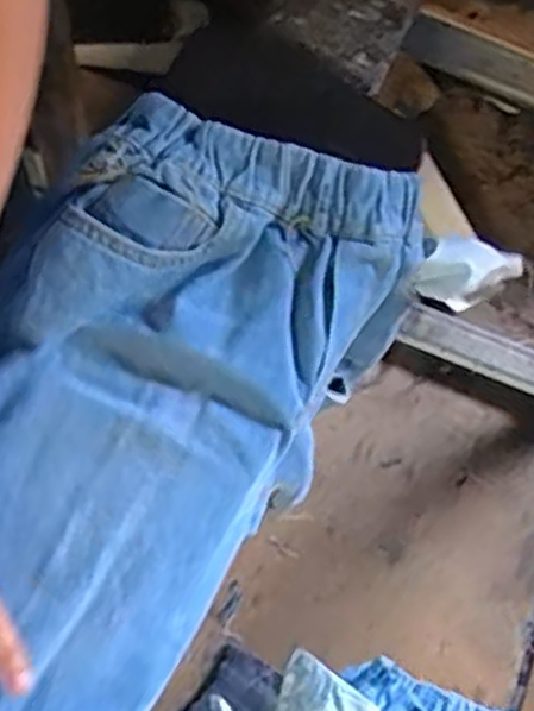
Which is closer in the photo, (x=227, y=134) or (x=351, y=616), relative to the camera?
(x=227, y=134)

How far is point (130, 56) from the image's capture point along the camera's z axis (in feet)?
4.54

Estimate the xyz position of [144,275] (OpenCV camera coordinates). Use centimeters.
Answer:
(-7.2, -4.7, 52.3)

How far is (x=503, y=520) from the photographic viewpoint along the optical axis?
56.05 inches

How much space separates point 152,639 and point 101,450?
10.4 cm

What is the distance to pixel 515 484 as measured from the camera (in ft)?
4.69

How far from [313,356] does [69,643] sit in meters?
0.21

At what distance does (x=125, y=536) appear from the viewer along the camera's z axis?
20.58 inches

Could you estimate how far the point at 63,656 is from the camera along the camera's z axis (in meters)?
0.51

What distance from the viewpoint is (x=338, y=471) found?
142.1 centimetres

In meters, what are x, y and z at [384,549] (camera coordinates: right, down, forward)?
(0.174, 0.283, 1.407)

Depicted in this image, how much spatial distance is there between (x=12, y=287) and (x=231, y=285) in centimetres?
13.0

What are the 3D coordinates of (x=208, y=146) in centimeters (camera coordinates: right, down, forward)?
(-3.6, -12.9, 54.6)

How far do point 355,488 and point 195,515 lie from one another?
91.0 centimetres

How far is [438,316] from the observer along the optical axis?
1410mm

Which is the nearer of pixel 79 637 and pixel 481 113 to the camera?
pixel 79 637

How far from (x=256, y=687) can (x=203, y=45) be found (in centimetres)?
94.7

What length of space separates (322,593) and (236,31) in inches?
33.50

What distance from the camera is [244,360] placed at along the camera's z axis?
540 millimetres

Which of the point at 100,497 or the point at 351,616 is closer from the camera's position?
the point at 100,497

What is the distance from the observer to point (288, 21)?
0.60 meters
